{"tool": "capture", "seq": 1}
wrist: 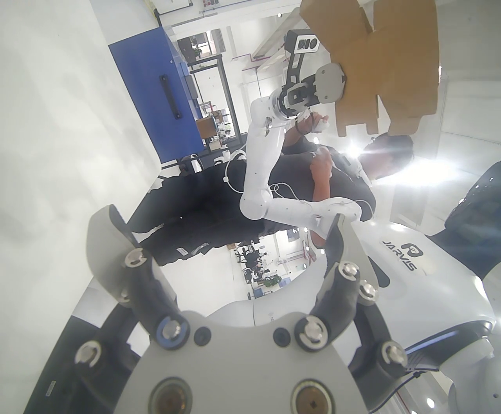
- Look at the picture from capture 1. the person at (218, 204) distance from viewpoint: 0.807m
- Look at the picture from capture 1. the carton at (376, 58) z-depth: 0.229m
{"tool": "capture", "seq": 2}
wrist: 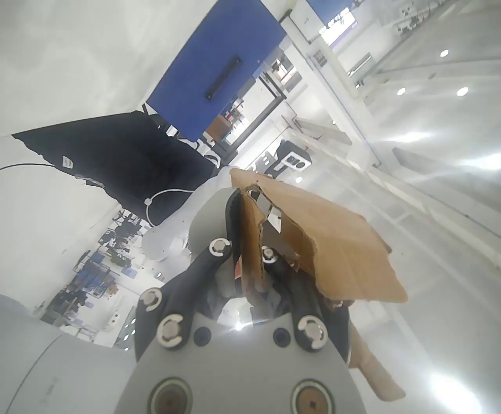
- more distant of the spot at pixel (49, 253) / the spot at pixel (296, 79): the spot at pixel (296, 79)
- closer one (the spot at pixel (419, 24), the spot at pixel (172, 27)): the spot at pixel (172, 27)
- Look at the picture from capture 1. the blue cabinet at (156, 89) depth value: 0.609m
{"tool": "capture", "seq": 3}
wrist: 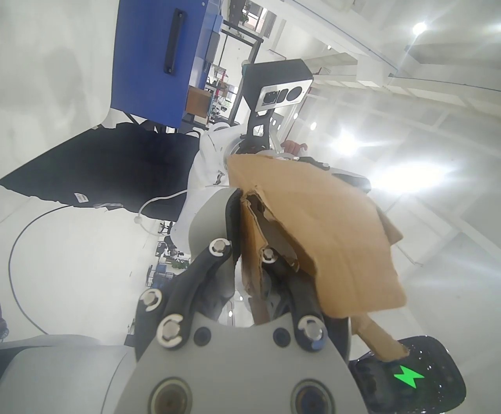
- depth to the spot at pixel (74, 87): 0.289m
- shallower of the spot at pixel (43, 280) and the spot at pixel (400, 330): the spot at pixel (43, 280)
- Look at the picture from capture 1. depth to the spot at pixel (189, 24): 4.465m
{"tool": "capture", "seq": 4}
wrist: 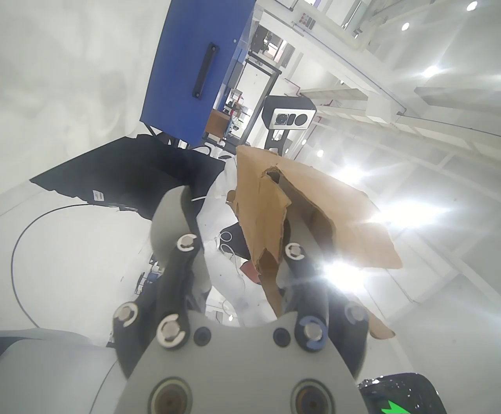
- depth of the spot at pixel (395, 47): 4.333m
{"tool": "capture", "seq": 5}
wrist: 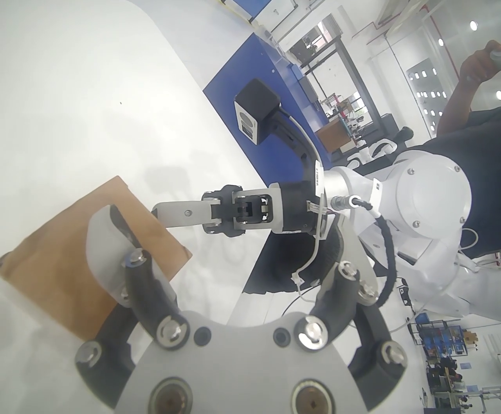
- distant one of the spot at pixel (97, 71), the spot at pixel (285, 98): the spot at pixel (285, 98)
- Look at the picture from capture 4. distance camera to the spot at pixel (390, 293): 4.015m
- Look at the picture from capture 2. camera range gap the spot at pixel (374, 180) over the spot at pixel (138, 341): 5.397m
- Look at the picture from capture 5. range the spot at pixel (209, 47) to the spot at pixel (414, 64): 6.153m
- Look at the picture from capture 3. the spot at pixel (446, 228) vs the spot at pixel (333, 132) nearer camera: the spot at pixel (446, 228)
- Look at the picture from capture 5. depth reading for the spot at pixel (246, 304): 1.224m
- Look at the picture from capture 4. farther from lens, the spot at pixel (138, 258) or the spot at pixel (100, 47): the spot at pixel (138, 258)
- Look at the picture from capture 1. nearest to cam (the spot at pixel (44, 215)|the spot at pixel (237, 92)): the spot at pixel (44, 215)
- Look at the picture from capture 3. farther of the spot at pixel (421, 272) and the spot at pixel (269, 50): the spot at pixel (269, 50)
